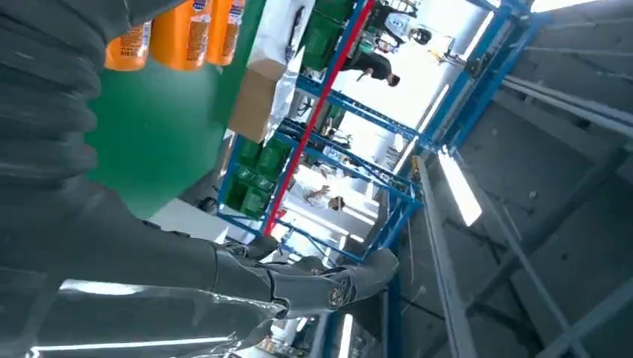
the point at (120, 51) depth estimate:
38.1 cm
